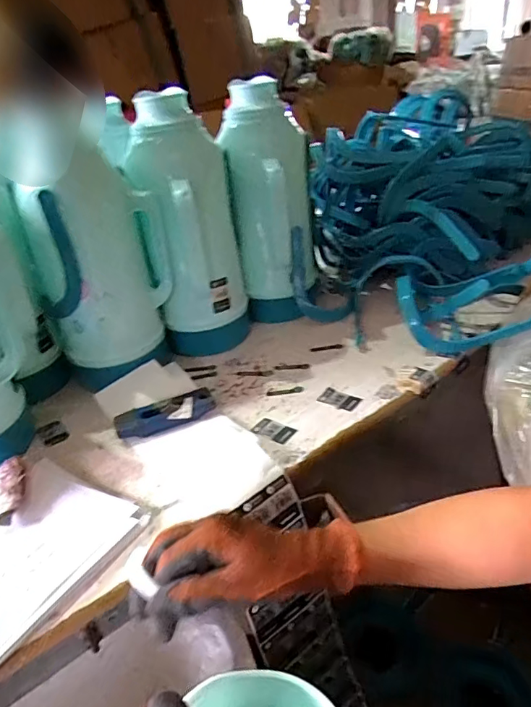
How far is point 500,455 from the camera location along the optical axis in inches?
25.77

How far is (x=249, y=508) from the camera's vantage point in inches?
19.97

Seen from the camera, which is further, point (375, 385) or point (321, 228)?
point (321, 228)

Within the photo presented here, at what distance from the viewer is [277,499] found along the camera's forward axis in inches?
20.58

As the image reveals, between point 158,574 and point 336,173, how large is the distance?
0.762m

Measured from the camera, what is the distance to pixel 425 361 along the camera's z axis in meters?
0.706

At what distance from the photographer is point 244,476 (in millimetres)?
529

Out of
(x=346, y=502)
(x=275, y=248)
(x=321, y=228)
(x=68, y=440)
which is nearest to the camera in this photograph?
(x=68, y=440)

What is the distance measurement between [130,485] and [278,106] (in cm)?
63.2

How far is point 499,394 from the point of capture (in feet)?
2.158

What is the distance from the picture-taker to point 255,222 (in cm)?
78.6

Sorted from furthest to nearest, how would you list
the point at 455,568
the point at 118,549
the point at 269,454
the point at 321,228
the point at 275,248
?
the point at 321,228 > the point at 275,248 > the point at 269,454 > the point at 118,549 > the point at 455,568

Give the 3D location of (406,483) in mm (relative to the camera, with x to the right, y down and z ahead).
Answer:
(435, 399, 1448)

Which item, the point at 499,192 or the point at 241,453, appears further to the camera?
the point at 499,192

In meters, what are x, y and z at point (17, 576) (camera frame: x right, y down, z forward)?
(-0.231, 0.208, 0.439)

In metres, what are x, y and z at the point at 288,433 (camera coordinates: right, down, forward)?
(0.029, 0.102, 0.601)

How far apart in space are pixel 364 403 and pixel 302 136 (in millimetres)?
473

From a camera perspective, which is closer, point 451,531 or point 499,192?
point 451,531

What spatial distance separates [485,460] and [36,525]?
1266mm

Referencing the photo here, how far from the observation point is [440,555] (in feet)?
1.172

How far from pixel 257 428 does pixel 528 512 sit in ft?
1.108

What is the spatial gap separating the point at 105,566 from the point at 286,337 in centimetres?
48.2

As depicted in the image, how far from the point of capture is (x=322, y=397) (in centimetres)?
66.0
